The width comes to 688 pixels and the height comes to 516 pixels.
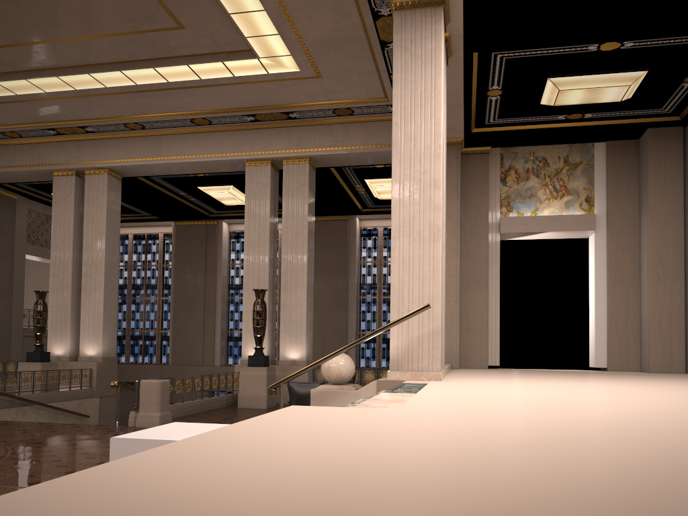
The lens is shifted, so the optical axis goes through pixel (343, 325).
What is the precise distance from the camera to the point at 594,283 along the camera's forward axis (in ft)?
45.5

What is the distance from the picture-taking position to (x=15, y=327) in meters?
19.5

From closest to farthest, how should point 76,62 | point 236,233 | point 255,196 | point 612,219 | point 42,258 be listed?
1. point 76,62
2. point 612,219
3. point 255,196
4. point 42,258
5. point 236,233

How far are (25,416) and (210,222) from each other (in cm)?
1157

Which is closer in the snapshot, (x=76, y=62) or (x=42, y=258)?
(x=76, y=62)

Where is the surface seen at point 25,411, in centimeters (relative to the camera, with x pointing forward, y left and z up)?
(1339, 721, -194)

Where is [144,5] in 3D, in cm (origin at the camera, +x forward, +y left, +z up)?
(1049, 354, 569)

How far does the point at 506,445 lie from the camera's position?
257cm

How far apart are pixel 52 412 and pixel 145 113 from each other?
7.79 m

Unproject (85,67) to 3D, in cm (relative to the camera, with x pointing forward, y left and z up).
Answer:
(1283, 560, 560)

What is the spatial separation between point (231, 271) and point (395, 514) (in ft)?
74.3

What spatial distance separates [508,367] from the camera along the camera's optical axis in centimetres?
2122

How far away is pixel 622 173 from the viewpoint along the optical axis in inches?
542

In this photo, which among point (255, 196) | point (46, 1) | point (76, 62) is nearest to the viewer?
point (46, 1)

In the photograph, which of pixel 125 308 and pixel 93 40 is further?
pixel 125 308

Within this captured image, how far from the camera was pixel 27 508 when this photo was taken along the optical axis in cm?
146

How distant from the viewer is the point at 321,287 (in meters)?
22.0

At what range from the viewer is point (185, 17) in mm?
10880

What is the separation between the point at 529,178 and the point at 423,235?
7296 millimetres

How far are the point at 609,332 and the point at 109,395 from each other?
517 inches

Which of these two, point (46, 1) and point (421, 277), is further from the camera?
point (46, 1)

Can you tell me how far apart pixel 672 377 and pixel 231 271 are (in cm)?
1690

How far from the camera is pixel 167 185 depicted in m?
18.8
